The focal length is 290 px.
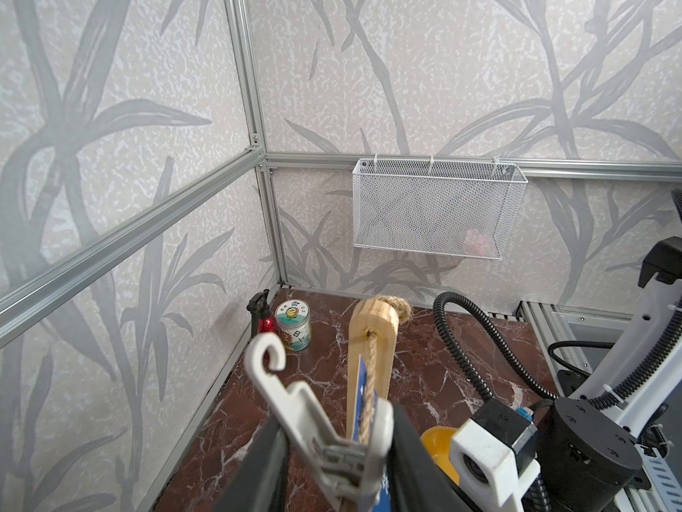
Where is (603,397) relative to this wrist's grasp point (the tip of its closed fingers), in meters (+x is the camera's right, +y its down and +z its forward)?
(0.247, 0.074, 0.176)

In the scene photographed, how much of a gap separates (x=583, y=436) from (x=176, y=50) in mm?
700

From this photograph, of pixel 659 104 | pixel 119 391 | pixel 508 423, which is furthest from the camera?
pixel 659 104

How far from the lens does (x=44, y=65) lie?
313 millimetres

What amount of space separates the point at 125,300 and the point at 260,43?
22.30 inches

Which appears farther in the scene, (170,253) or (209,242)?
(209,242)

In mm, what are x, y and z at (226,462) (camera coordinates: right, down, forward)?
(-208, 349, 518)

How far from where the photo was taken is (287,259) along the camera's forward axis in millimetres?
940

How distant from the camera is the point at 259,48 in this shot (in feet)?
2.10

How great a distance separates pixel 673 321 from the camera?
0.847 ft

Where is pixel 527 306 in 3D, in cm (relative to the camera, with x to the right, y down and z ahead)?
(52.2, 13.3, 81.0)

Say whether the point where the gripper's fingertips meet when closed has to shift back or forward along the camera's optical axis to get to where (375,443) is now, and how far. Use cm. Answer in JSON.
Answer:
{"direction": "back", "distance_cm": 1.9}

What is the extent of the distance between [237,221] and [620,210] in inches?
35.11

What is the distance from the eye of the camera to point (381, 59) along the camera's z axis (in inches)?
23.81

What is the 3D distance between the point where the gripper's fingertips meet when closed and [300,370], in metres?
0.61

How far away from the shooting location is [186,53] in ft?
1.66

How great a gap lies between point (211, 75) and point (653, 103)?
856 millimetres

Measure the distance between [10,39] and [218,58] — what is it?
0.36 meters

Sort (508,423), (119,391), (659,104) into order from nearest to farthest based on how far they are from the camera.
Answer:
(508,423) → (119,391) → (659,104)

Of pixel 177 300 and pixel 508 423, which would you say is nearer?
pixel 508 423

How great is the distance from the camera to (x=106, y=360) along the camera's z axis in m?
0.41

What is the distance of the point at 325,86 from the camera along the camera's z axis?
25.75 inches

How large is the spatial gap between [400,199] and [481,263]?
28.6cm

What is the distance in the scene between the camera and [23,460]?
328mm

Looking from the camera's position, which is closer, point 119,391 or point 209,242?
point 119,391

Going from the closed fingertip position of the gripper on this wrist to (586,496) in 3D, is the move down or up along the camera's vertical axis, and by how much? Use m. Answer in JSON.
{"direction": "down", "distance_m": 0.115}

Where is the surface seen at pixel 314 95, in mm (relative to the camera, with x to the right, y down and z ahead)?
(-62, -351, 669)
